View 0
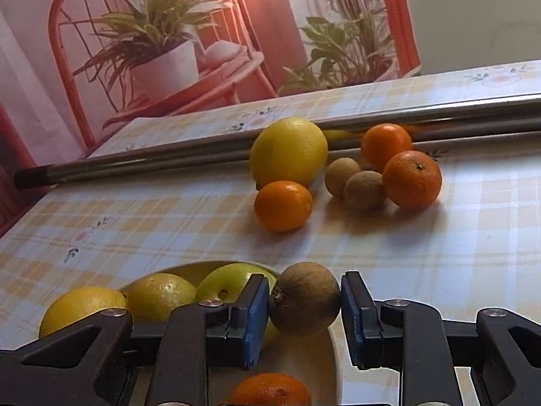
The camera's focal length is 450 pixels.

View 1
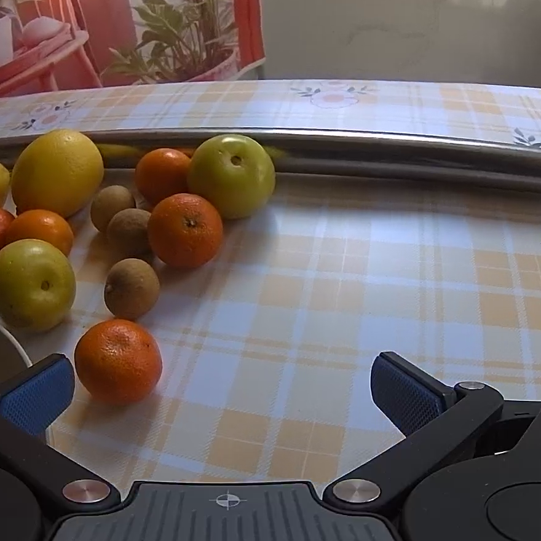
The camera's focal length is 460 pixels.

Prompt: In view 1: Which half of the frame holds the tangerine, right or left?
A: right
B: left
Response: B

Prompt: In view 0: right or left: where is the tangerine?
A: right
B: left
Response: A

